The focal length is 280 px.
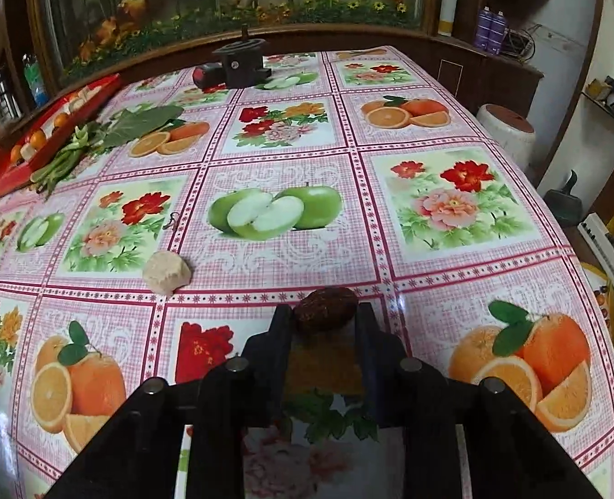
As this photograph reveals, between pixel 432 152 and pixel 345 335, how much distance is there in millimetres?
147

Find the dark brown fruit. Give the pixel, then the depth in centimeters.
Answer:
(325, 309), 11.3 centimeters

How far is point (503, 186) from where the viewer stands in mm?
151

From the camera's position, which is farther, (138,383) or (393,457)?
(138,383)

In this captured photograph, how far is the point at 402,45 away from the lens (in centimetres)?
81.2

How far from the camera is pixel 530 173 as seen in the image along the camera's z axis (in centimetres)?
86.4

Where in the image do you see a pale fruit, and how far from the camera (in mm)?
[168,271], 129 mm

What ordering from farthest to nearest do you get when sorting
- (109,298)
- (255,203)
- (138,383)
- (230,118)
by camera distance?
(230,118) → (255,203) → (109,298) → (138,383)

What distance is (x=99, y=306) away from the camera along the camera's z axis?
126 mm

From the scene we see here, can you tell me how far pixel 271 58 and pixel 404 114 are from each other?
277mm

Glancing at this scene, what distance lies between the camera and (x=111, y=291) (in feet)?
0.43

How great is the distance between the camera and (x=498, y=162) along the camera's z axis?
16.6cm

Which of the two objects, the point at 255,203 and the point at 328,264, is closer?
the point at 328,264

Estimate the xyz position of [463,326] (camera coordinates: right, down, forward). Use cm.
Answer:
(6.8, 3.5, 10.7)

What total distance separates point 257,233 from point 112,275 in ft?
0.31

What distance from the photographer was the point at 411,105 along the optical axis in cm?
23.0

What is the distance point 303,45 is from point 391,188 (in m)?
0.95

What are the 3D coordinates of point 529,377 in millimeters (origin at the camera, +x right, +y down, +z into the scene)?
(96, 57, 84)

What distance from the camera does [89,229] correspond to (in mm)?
163
